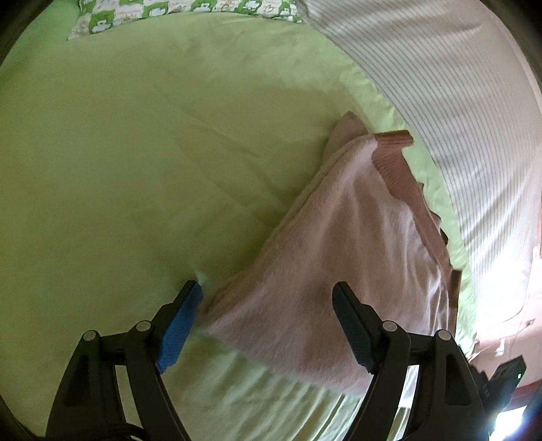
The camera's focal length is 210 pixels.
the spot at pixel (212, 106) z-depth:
6.1 inches
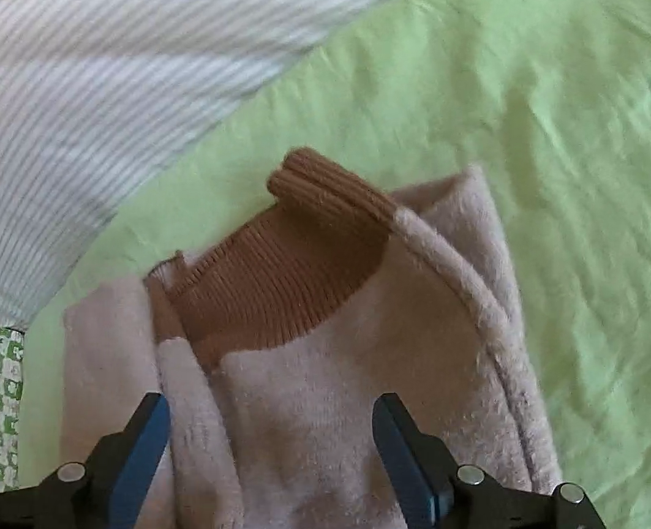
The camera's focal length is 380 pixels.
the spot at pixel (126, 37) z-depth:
7.9 inches
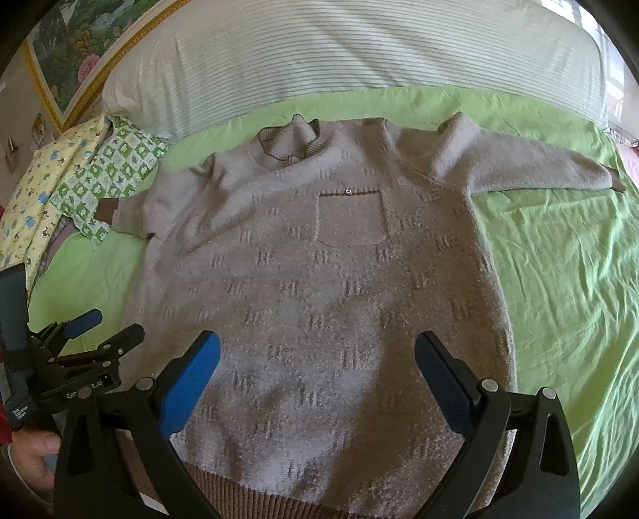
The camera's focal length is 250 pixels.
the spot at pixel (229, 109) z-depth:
18.2 inches
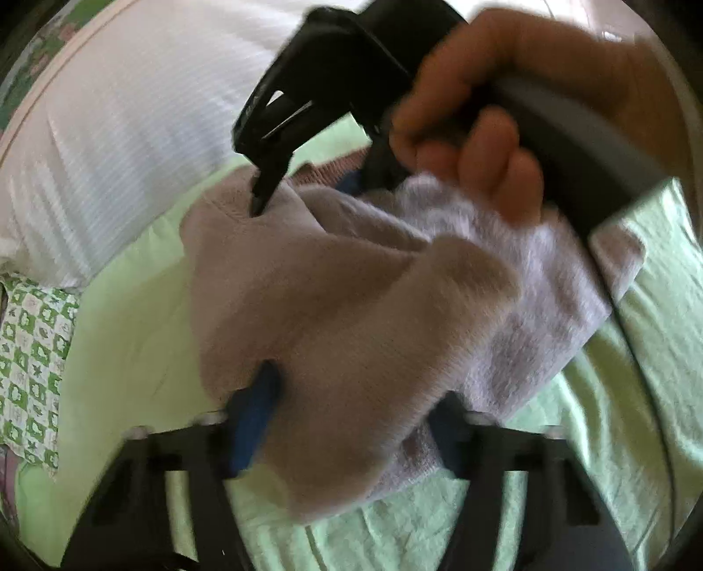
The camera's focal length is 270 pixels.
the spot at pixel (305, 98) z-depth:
4.8 inches
